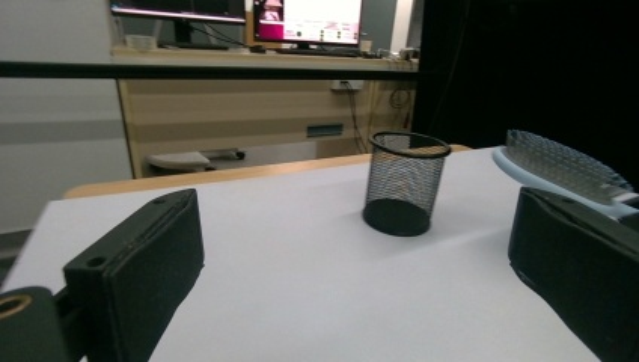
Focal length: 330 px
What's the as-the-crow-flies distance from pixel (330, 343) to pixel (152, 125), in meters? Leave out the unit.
1.362

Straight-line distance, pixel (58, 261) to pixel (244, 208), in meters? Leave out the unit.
0.184

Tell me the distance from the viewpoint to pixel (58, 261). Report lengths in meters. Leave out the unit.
0.288

